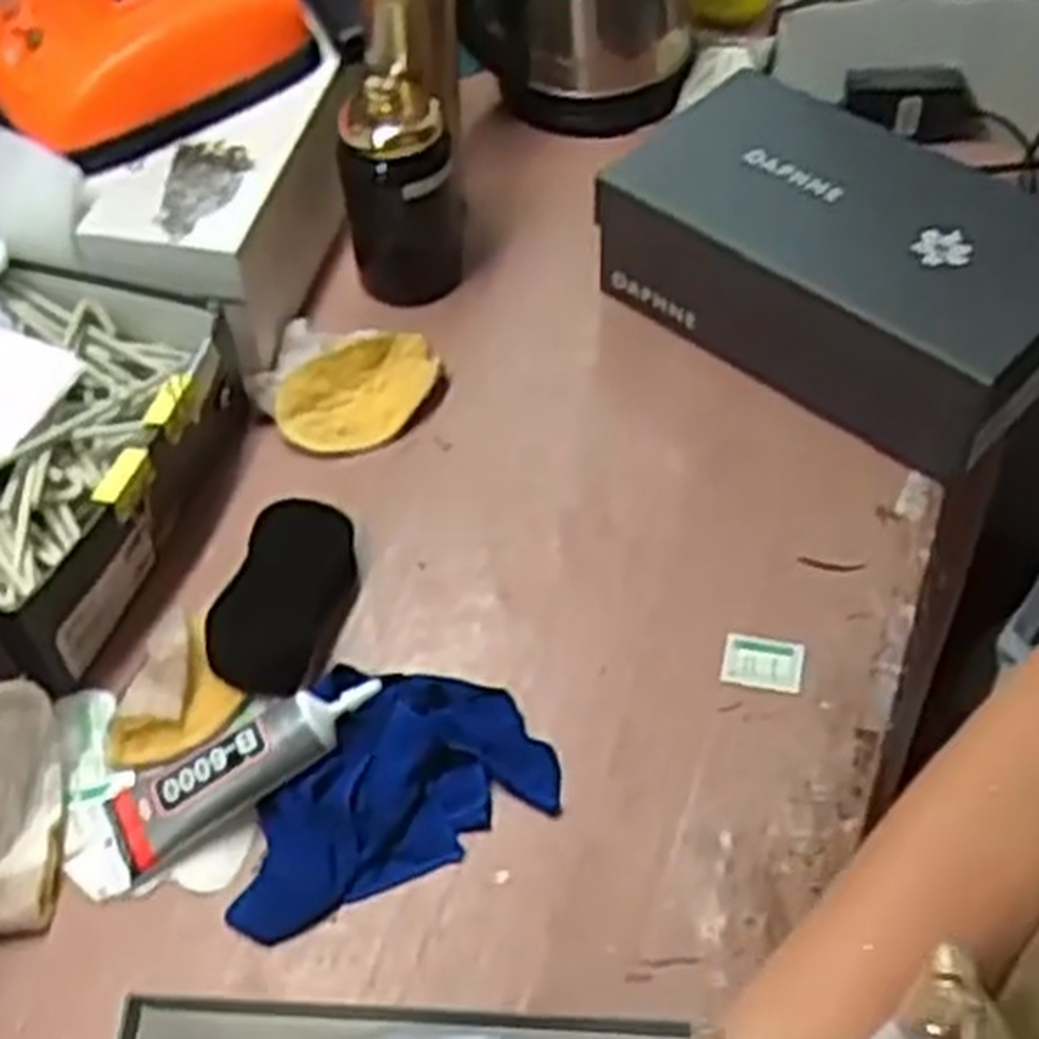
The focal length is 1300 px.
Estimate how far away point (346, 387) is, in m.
0.87
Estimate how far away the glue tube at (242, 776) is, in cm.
72.5
